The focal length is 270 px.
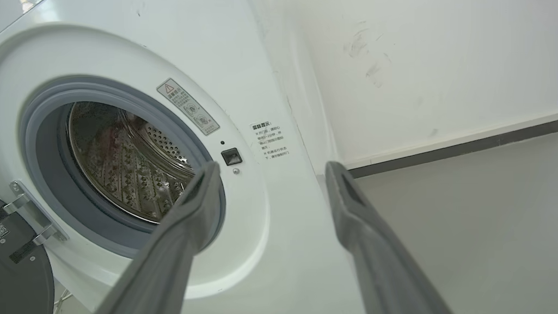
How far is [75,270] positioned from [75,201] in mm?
152

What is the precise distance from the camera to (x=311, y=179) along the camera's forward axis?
33.1 cm

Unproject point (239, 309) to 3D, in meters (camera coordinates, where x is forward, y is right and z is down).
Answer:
(0.498, -0.074, 0.286)

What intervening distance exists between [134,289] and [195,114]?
289mm

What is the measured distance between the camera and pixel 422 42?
0.773 m

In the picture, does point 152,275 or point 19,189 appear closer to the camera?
point 152,275

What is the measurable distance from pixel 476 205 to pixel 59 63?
0.939m

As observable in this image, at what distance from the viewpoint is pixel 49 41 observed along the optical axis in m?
0.299

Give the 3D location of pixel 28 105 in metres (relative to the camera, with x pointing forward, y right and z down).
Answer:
(0.357, -0.359, -0.074)

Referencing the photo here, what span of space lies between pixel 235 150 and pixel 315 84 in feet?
1.439

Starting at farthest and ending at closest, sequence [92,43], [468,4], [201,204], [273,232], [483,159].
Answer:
1. [483,159]
2. [468,4]
3. [273,232]
4. [92,43]
5. [201,204]

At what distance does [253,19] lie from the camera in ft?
0.820

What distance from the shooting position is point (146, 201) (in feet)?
2.470

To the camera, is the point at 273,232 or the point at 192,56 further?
the point at 273,232

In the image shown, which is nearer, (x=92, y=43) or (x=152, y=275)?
(x=152, y=275)

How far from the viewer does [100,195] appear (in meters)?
0.543

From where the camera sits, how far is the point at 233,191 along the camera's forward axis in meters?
0.382

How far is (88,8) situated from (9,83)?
19.8cm

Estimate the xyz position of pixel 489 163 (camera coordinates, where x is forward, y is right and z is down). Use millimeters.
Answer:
(836, 649, 20)

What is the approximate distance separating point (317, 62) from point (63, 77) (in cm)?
68.3

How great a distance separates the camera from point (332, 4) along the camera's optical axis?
2.495 feet

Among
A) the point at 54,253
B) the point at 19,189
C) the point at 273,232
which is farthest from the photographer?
the point at 54,253

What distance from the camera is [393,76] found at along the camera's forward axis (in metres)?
0.831
